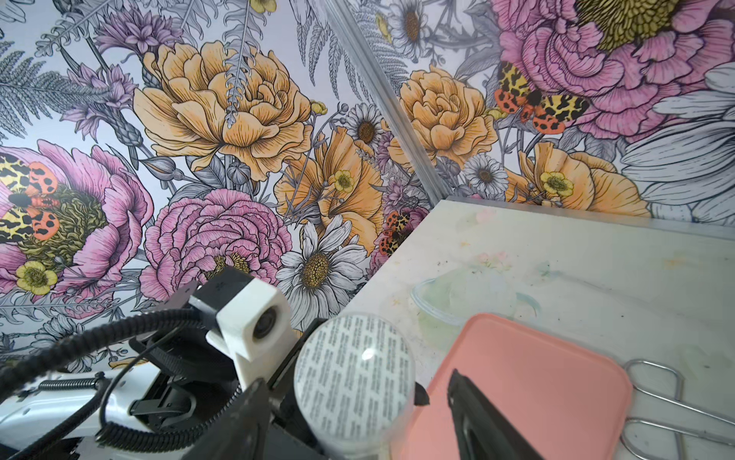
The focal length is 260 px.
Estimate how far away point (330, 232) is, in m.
0.746
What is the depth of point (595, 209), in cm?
51.2
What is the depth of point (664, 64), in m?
0.320
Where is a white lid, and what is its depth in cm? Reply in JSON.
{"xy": [353, 379], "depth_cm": 9.8}
